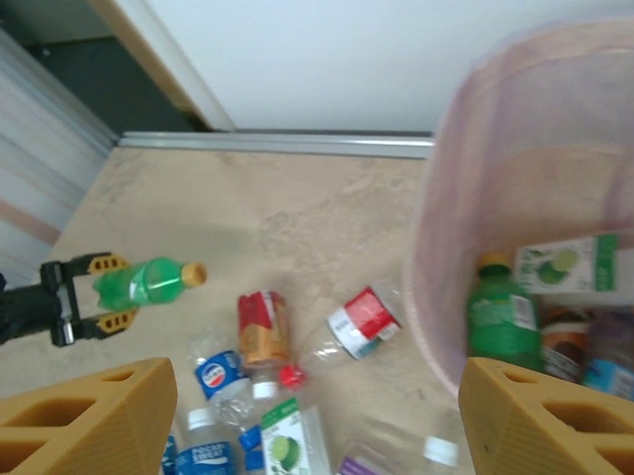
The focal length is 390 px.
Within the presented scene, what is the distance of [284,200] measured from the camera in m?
0.640

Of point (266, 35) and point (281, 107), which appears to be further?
point (281, 107)

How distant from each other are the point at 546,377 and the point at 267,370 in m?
0.427

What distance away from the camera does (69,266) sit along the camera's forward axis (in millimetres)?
453

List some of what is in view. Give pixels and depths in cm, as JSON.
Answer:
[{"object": "green bottle", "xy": [500, 317], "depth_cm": 34.6}]

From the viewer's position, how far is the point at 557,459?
5.9 centimetres

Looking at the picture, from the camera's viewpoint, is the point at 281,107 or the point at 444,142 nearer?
the point at 444,142

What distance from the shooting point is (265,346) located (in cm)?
47.1

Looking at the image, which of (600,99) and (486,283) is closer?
(600,99)

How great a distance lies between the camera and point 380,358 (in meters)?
0.474

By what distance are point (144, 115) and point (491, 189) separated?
231.4 cm

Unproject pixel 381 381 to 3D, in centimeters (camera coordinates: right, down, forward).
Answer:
(8.0, 17.4, 46.1)

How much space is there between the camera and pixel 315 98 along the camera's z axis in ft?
2.285

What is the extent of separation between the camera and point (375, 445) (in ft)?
1.404

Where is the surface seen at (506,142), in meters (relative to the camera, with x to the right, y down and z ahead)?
(0.148, -0.072, 0.299)

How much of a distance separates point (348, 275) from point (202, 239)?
267 mm

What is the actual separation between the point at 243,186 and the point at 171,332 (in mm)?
268

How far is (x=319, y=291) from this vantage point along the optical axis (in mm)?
543
